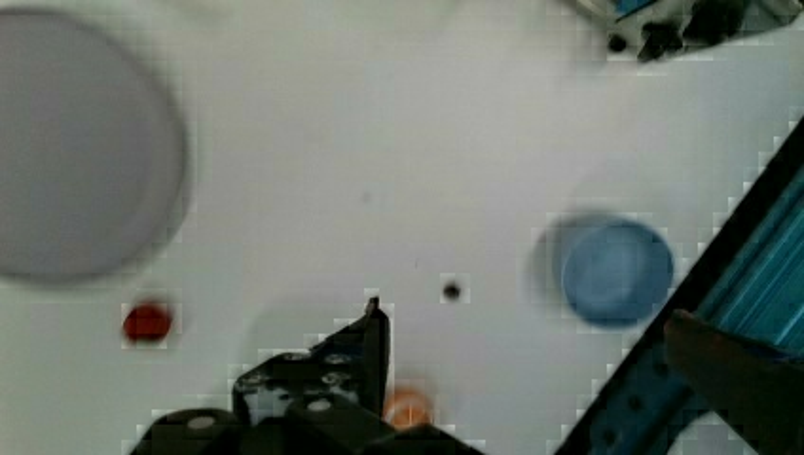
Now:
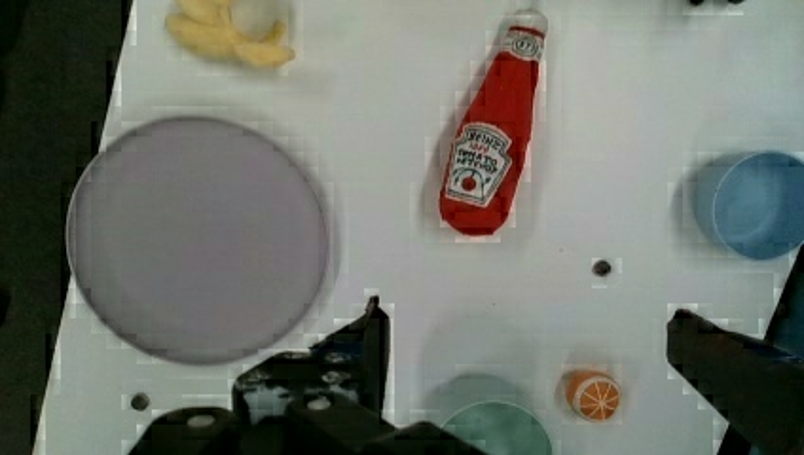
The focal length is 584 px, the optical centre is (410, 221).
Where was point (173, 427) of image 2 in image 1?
on the gripper
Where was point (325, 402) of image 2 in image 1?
on the gripper
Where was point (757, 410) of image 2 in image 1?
on the gripper
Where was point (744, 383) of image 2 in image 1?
on the gripper
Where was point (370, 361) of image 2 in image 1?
on the gripper
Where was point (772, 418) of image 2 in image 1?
on the gripper
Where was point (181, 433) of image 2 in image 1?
on the gripper
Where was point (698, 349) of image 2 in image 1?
on the gripper
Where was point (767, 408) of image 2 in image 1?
on the gripper
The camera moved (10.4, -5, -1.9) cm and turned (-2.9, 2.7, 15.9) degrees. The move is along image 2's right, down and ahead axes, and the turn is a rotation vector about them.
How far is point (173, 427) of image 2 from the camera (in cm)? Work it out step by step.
Same point in image 1: it moves with the camera, so can't triangulate
Estimated depth ≈ 9.4 cm
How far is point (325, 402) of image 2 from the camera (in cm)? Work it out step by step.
Same point in image 1: it moves with the camera, so can't triangulate
Estimated depth ≈ 10.1 cm
